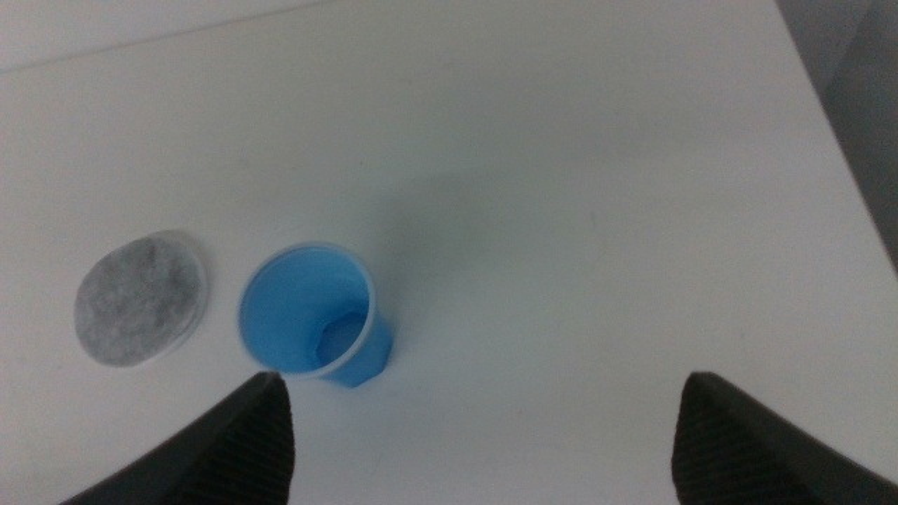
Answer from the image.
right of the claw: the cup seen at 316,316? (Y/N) N
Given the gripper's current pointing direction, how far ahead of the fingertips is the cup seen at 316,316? Close to 9.0 inches.
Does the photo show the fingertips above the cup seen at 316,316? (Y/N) N.
